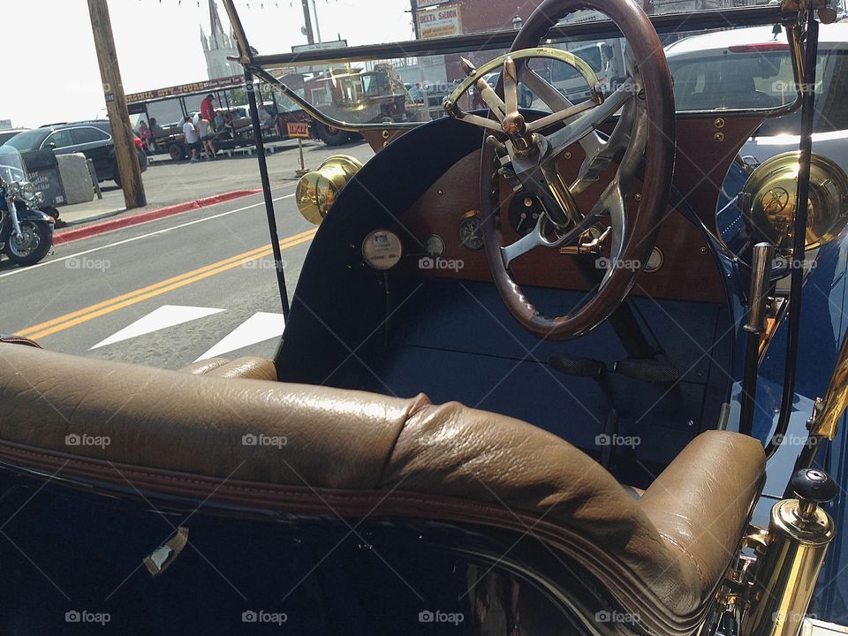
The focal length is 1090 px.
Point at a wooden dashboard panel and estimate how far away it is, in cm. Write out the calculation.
Location: (551, 264)
Endpoints: (403, 216), (718, 272)
Size in the image = √((718 − 403)² + (272 − 216)²) = 320 px
Real size ≈ 75.8 cm
Distance = focal length × real size ÷ size in the image = 1090 × 75.8 ÷ 320 = 258.2 cm
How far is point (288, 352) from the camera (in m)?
2.58
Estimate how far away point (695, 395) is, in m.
2.50
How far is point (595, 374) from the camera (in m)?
2.52
